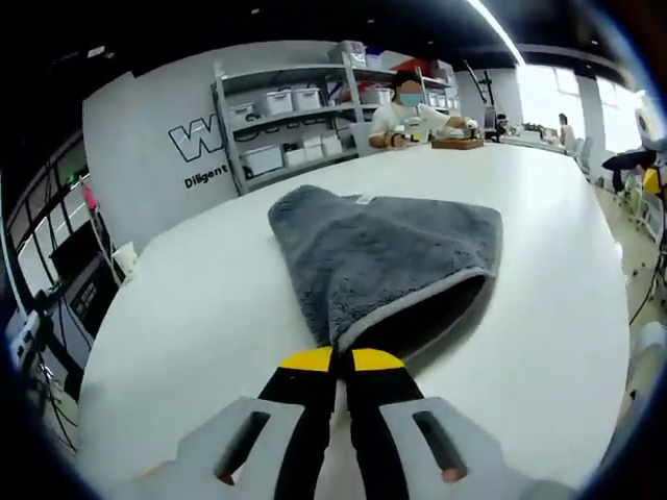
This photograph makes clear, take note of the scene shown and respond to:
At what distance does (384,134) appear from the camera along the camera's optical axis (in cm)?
138.2

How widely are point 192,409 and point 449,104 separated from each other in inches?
194.99

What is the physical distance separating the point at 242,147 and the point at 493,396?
2.791 metres

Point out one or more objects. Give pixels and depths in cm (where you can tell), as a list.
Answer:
- white round table (198, 313): 23.3 cm
- grey folded towel (391, 255)

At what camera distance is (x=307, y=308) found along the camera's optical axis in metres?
0.180

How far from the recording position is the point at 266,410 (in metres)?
0.060

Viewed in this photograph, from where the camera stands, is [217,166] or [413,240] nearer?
[413,240]

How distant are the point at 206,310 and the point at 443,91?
5.235 m

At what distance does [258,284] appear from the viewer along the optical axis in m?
0.265

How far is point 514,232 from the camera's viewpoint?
23.8 cm

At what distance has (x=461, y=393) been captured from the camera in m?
0.103

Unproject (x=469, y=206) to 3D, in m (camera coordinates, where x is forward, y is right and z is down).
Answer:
(0.283, 0.197, -0.064)

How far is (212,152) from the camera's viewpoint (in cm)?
205.1

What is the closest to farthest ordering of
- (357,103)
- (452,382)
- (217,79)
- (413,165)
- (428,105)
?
(452,382) < (413,165) < (217,79) < (357,103) < (428,105)

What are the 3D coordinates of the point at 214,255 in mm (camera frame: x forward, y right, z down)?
(382, -240, 12)

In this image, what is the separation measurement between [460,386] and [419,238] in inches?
5.13

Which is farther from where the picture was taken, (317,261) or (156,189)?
(156,189)

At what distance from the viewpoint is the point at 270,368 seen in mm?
154
